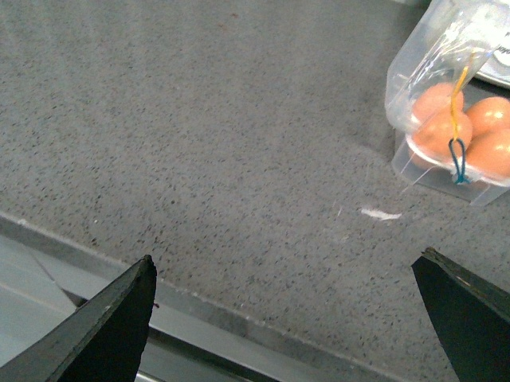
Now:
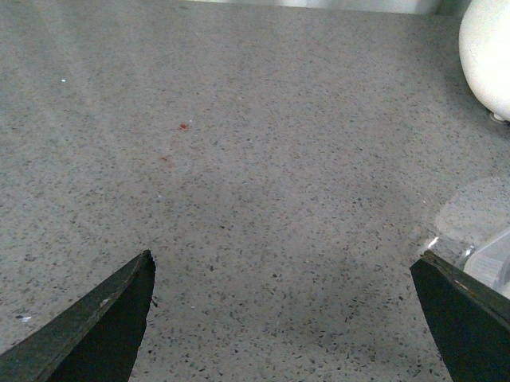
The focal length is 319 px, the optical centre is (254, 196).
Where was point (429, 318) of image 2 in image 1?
on the gripper
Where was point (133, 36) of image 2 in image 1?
out of view
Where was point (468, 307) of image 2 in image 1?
on the gripper
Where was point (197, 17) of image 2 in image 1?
out of view
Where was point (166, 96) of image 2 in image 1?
out of view
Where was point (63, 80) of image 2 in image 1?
out of view
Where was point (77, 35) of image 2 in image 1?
out of view
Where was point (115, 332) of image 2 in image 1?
on the gripper
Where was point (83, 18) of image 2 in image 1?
out of view
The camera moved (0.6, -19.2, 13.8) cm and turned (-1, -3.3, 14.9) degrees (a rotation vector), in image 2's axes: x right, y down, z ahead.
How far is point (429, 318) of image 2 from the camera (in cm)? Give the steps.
Match in image 1: it moves with the camera, so can't triangulate
Depth by eye ≈ 9.3 cm
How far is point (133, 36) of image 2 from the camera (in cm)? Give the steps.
Match in image 1: out of view, so can't triangulate
Depth by eye ≈ 44.1 cm
